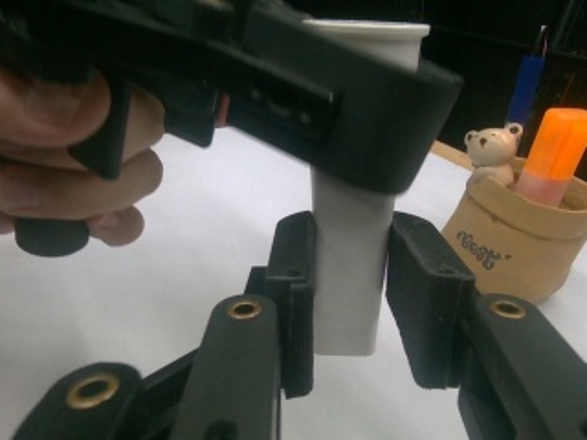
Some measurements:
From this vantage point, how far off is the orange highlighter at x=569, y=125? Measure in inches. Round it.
8 inches
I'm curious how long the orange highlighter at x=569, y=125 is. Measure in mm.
52 millimetres
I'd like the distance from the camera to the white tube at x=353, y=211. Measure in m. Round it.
0.11 metres
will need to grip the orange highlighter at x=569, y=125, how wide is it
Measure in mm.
23 millimetres
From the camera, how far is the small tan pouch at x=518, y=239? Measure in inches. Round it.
9 inches
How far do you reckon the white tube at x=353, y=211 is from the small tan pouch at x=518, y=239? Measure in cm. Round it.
17 centimetres
